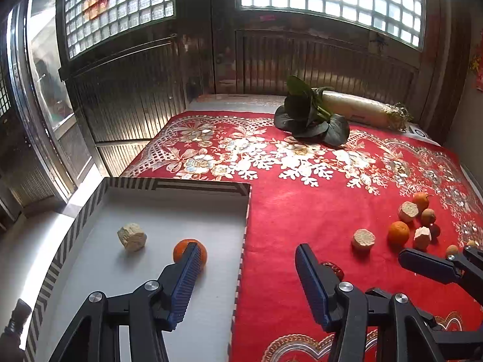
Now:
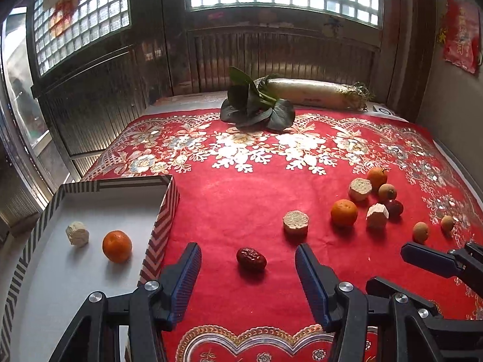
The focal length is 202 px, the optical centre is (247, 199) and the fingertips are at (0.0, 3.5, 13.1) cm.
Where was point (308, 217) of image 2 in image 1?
[373, 235]
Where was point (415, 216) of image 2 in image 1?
[447, 239]
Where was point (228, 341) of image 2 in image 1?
[310, 348]
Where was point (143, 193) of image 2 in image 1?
[212, 198]
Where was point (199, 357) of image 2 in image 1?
out of view
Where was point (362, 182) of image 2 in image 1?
[411, 205]
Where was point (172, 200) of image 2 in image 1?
[250, 210]
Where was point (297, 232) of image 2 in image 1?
[364, 249]
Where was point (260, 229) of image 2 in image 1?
[332, 244]
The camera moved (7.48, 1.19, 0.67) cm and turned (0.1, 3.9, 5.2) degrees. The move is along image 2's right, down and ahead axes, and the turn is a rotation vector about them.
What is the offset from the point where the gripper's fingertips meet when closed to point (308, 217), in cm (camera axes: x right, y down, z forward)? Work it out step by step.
Match in image 1: (373, 235)
Lens distortion: too large to triangulate
Estimated depth: about 20.4 cm
Right of the camera = (x - centre x) * depth / focal length = (308 - 247) * 20.4 / 202 = 6.2 cm
Down from the camera = (y - centre y) * depth / focal length = (217 - 199) * 20.4 / 202 = 1.8 cm
From the fingertips = (right, down, depth) - fingertips = (6.2, 1.8, 20.4) - (0.0, 3.5, 13.1) = (6.2, -1.7, 7.3) cm
Between the fingers? no
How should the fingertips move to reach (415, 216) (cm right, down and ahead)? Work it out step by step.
Match in image 1: (447, 239)
Lens distortion: too large to triangulate
Estimated depth: about 21.5 cm
Right of the camera: about 24.2 cm
Down from the camera: about 2.5 cm
From the fingertips = (right, down, depth) - fingertips = (24.2, 2.5, 21.5) - (0.0, 3.5, 13.1) = (24.2, -1.0, 8.4) cm
Between the fingers? no
